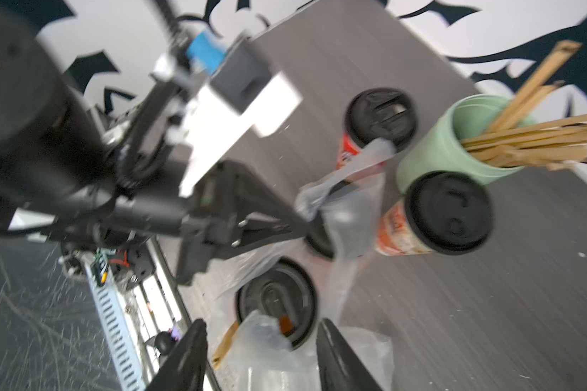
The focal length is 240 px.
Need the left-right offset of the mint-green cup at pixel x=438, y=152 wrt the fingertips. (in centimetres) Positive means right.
+23.4

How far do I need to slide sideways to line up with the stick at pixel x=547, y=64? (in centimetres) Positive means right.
+31.4

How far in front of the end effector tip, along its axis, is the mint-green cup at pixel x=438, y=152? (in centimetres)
25.6

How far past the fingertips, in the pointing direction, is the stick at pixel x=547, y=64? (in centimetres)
24.1

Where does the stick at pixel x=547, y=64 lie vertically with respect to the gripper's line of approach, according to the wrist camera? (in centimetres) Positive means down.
-9.0

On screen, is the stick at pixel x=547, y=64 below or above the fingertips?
above

